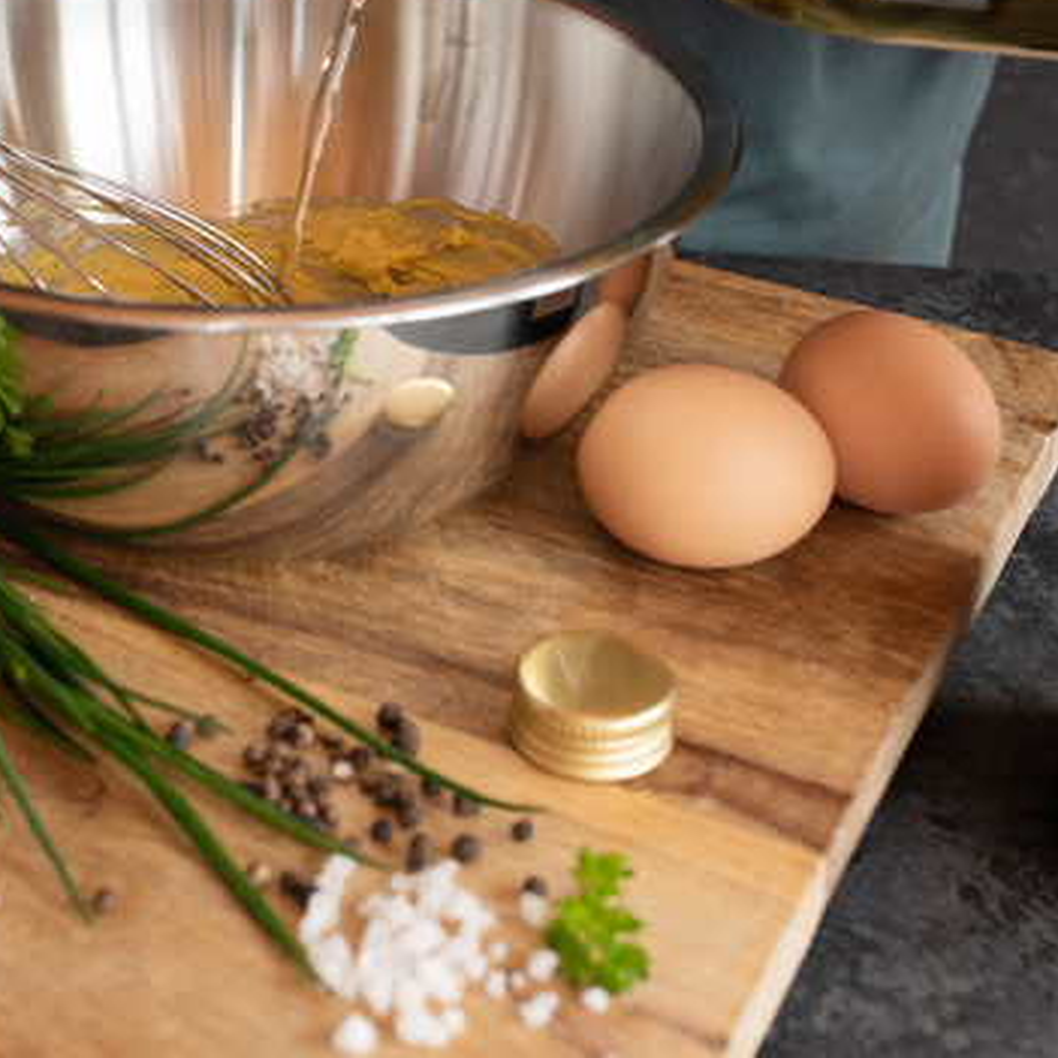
Width of the whole eggshell at <703, 465> please.
a. 11 mm
b. 21 mm
c. 43 mm
=> c
Let's figure out how wide the gold bottle cap at <592, 706> is.
a. 9 mm
b. 32 mm
c. 17 mm
=> b
